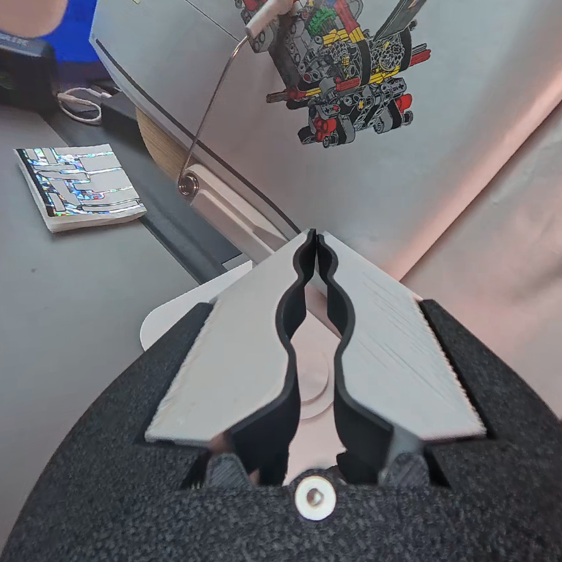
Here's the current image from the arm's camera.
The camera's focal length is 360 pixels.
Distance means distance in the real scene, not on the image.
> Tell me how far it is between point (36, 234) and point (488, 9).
35.0 cm
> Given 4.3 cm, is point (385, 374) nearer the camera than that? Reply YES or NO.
NO
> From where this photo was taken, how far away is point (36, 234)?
32.4 cm
